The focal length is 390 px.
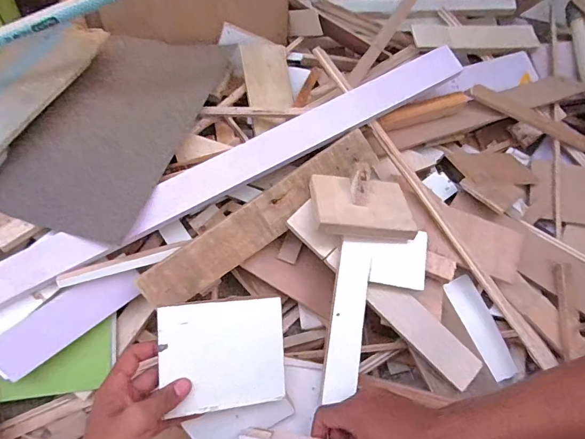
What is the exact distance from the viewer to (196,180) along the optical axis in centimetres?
53.3

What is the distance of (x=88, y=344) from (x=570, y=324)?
0.672 m

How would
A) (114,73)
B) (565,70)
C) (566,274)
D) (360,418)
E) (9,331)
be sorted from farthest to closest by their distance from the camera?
1. (565,70)
2. (114,73)
3. (566,274)
4. (9,331)
5. (360,418)

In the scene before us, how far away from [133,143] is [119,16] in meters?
0.250

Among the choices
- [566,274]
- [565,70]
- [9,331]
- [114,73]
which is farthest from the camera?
[565,70]

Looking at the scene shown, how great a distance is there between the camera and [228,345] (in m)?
0.406

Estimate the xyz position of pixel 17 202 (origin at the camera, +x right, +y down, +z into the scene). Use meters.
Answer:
(-0.374, -0.024, 0.528)

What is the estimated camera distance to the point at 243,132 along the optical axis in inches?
26.07

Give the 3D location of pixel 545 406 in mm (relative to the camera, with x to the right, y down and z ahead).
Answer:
(200, 148, 307)

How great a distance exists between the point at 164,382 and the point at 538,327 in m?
0.495

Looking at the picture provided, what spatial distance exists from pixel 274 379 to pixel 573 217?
1.758 ft

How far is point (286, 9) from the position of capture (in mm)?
658

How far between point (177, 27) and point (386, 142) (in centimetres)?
41.8

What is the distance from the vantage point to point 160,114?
58.3 centimetres

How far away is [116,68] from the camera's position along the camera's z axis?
0.640m

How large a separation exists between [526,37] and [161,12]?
639 mm

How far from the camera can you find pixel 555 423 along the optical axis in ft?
0.985

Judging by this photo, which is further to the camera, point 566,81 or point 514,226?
point 566,81

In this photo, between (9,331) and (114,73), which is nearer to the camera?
(9,331)

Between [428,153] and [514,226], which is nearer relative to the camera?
[514,226]

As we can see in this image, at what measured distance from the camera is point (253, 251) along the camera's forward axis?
0.523 metres

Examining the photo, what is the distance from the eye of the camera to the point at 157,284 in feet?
1.621

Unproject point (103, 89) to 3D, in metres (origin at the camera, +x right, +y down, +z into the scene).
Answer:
(-0.301, -0.207, 0.620)
